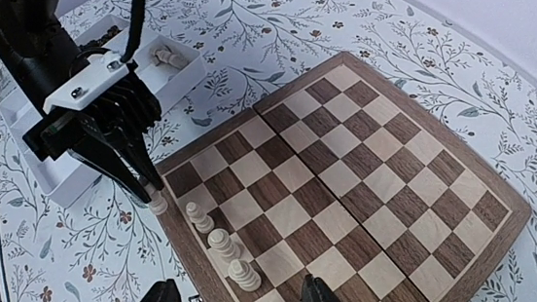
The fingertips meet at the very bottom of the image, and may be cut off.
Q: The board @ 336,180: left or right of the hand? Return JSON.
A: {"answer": "right"}
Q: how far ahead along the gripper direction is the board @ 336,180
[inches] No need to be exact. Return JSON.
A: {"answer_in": 7}
